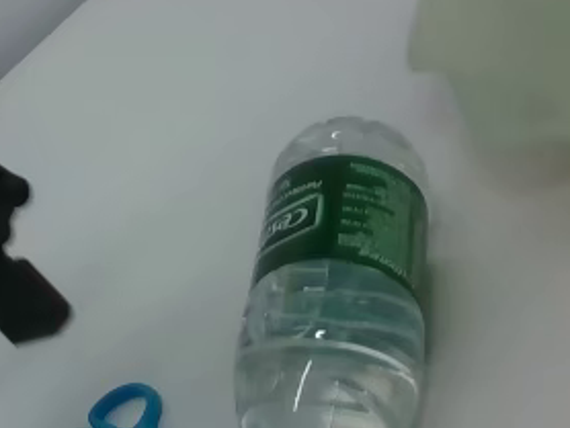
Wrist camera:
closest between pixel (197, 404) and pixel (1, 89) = pixel (197, 404)
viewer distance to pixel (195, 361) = 19.5 inches
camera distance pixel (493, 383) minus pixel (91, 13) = -17.0 inches
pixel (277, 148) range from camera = 22.8 inches
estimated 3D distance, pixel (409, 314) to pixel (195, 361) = 5.0 inches
